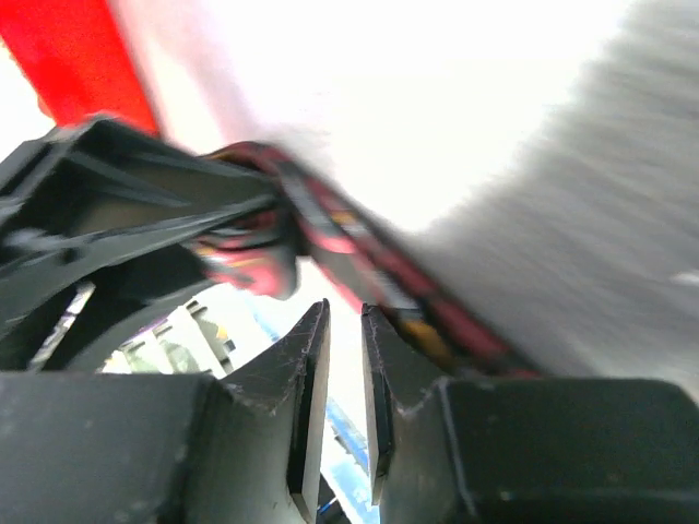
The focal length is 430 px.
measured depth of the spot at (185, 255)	208 mm
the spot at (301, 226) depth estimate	176 mm
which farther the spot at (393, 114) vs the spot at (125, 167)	the spot at (125, 167)
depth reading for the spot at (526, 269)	97 mm
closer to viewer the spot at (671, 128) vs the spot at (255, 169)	the spot at (671, 128)
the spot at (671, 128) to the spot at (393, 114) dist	63 mm
